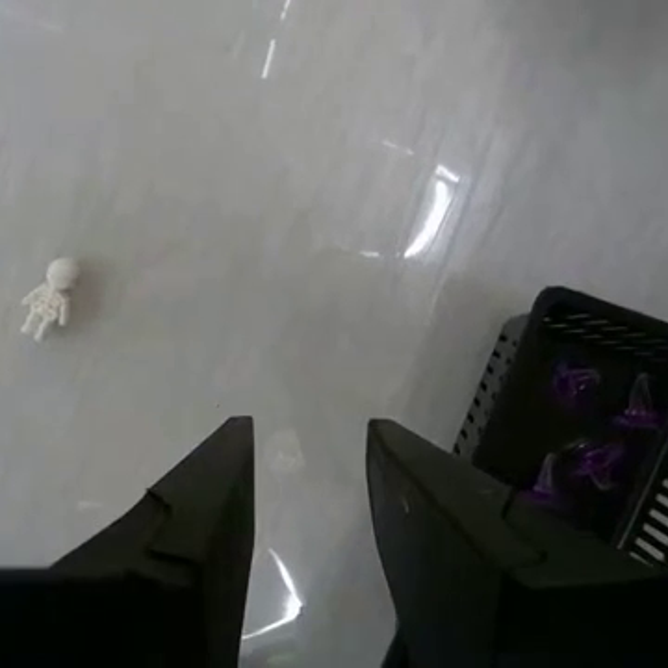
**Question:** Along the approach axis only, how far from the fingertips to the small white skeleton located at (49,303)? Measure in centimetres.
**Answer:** About 14.0 centimetres, forward only.

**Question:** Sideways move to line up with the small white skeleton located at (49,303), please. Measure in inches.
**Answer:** 3.8 inches left, roughly.

